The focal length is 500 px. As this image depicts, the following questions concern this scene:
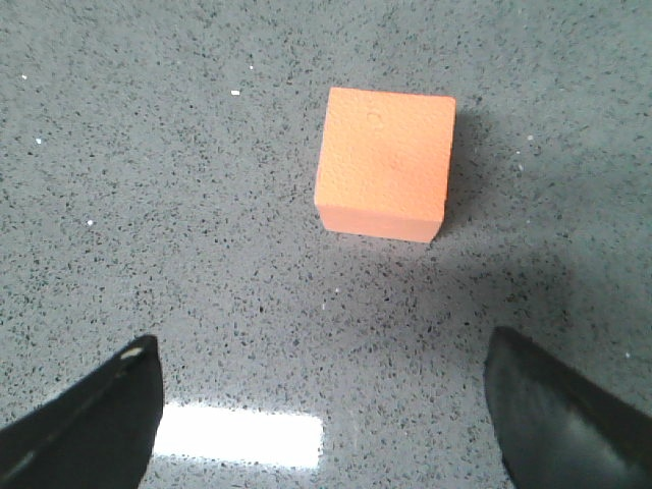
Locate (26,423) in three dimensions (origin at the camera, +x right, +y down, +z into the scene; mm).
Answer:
(-45, 29, 78)

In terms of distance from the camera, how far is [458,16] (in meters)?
0.310

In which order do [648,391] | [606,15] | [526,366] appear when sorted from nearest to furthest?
[526,366], [648,391], [606,15]

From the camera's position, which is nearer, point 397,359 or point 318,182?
point 318,182

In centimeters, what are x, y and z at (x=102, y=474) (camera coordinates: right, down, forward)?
(-3.7, 4.0, 8.5)

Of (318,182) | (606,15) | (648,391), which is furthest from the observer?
(606,15)

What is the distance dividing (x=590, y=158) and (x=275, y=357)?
0.687 ft

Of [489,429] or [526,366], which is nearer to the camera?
[526,366]

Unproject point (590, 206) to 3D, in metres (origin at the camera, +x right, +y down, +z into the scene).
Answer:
(0.148, -0.015, 0.280)

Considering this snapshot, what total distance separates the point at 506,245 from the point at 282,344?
137 millimetres

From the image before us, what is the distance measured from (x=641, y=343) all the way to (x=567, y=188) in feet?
0.294

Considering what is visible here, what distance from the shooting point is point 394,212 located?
22.7 centimetres

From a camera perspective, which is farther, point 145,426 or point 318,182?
point 318,182

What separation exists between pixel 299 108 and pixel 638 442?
0.266 meters

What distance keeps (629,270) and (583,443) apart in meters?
0.232

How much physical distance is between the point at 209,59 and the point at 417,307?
20.0 cm

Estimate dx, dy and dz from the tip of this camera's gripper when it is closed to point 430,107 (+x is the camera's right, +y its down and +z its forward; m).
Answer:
(0.047, -0.090, 0.118)

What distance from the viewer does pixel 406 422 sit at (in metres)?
0.268

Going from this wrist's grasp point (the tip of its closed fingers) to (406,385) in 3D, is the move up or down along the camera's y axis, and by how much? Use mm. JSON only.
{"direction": "down", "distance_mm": 50}

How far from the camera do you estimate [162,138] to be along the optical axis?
12.29 inches

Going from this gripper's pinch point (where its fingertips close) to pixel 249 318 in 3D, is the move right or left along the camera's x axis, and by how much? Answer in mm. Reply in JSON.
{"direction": "left", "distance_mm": 45}

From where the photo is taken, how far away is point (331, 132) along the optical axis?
236mm

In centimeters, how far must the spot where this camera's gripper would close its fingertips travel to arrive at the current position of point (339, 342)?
16.5

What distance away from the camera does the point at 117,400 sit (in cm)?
9.0

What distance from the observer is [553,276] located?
27.5 cm

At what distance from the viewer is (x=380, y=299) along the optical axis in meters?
0.281

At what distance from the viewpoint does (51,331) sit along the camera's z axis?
0.295m
